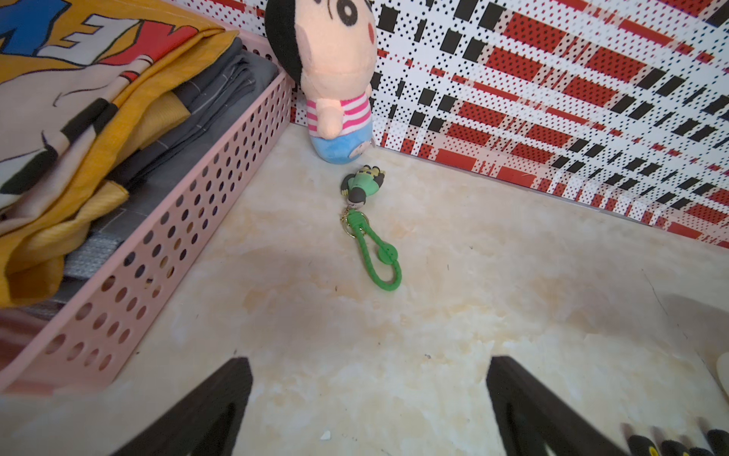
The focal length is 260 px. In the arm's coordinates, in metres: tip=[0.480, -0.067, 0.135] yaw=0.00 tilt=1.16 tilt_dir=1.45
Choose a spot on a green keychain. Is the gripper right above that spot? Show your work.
Green keychain: at (360, 186)
Where the gripper would land: (326, 407)
Gap right in the picture ≈ 0.017 m
Gap up in the picture ≈ 0.198 m
Picture right, in the arm's axes = (cos(yaw), sin(yaw)) = (cos(0.00), sin(0.00)) = (1.000, 0.000)
Picture up, in the arm's axes = (-sin(yaw), cos(yaw)) = (0.000, 1.000)
Move = gap right × picture right + gap up × picture up = 0.017 × (1.000, 0.000) + 0.198 × (0.000, 1.000) = (0.017, 0.198) m
Target = tip + move = (0.480, -0.067) + (0.017, 0.198) = (0.497, 0.131) m
Distance to move = √(0.017² + 0.198²) = 0.199 m
Lined up (within 0.02 m)? 0.199 ≥ 0.02, so no
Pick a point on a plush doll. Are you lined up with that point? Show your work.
Plush doll: at (322, 38)
Where the gripper would land: (326, 407)
Gap right in the picture ≈ -0.044 m
Gap up in the picture ≈ 0.227 m
Picture right, in the arm's axes = (cos(yaw), sin(yaw)) = (cos(0.00), sin(0.00)) = (1.000, 0.000)
Picture up, in the arm's axes = (-sin(yaw), cos(yaw)) = (0.000, 1.000)
Move = gap right × picture right + gap up × picture up = -0.044 × (1.000, 0.000) + 0.227 × (0.000, 1.000) = (-0.044, 0.227) m
Target = tip + move = (0.480, -0.067) + (-0.044, 0.227) = (0.436, 0.160) m
Distance to move = √((-0.044)² + 0.227²) = 0.231 m
Lined up (within 0.02 m)? 0.231 ≥ 0.02, so no
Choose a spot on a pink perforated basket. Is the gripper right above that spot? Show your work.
Pink perforated basket: at (72, 355)
Where the gripper would land: (326, 407)
Gap right in the picture ≈ -0.137 m
Gap up in the picture ≈ 0.013 m
Picture right, in the arm's axes = (cos(yaw), sin(yaw)) = (cos(0.00), sin(0.00)) = (1.000, 0.000)
Picture up, in the arm's axes = (-sin(yaw), cos(yaw)) = (0.000, 1.000)
Move = gap right × picture right + gap up × picture up = -0.137 × (1.000, 0.000) + 0.013 × (0.000, 1.000) = (-0.137, 0.013) m
Target = tip + move = (0.480, -0.067) + (-0.137, 0.013) = (0.343, -0.054) m
Distance to move = √((-0.137)² + 0.013²) = 0.138 m
Lined up (within 0.02 m)? 0.138 ≥ 0.02, so no
